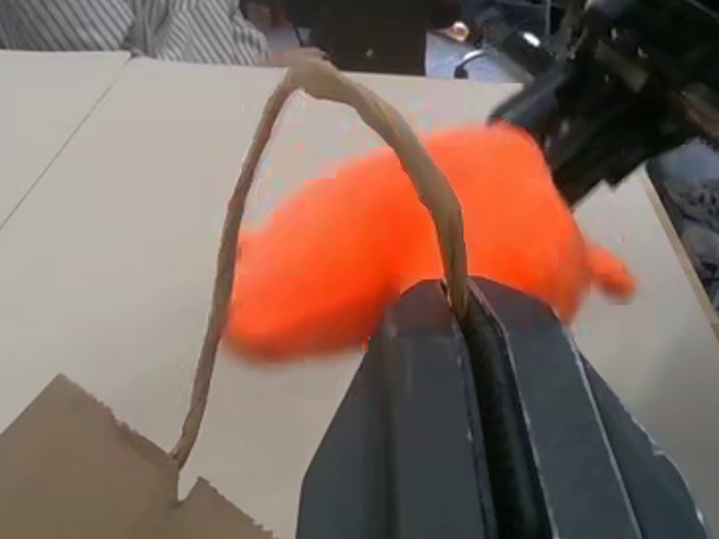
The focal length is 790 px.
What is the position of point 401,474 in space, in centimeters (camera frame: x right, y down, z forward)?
(0.3, 1.6, 6.3)

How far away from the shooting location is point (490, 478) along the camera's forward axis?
6.7 cm

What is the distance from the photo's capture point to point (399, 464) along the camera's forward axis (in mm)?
63

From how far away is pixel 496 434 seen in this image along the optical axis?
69 millimetres

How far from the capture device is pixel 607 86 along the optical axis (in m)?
0.239

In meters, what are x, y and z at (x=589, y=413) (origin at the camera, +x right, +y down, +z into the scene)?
(0.020, 0.012, 0.068)

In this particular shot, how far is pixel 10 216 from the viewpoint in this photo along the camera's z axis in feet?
1.667

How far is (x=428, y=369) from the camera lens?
73mm

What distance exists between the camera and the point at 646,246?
503 millimetres

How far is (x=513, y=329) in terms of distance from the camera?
7.8 cm

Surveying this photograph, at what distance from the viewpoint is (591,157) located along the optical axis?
246 mm

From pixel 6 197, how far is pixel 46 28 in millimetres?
465

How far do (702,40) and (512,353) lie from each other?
187mm

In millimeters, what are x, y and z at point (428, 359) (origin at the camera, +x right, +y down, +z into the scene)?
(7, 8, 75)
